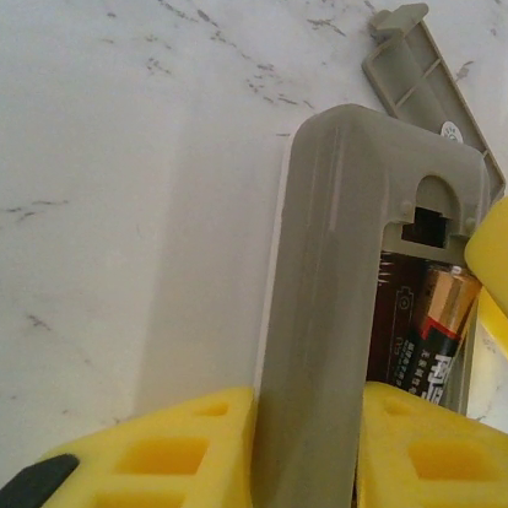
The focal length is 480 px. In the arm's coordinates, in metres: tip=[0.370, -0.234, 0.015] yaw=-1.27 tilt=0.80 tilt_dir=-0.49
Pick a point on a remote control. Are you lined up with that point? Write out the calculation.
Remote control: pixel (333, 274)
Going straight down, the gripper lands at: (303, 409)
Offset right in the picture ≈ -0.002 m
Offset up in the picture ≈ 0.027 m
Picture right, in the arm's axes = (cos(yaw), sin(yaw)) = (cos(-1.27), sin(-1.27)) = (0.296, -0.955)
Picture up, in the arm's axes = (-sin(yaw), cos(yaw)) = (0.955, 0.296)
Move = offset right × picture right + offset up × picture up = -0.002 × (0.296, -0.955) + 0.027 × (0.955, 0.296) = (0.025, 0.010) m
New position = tip + move = (0.370, -0.234) + (0.025, 0.010) = (0.395, -0.224) m
Length of the move = √(0.025² + 0.010²) = 0.027 m
Lined up (within 0.02 m)? 0.027 ≥ 0.02, so no
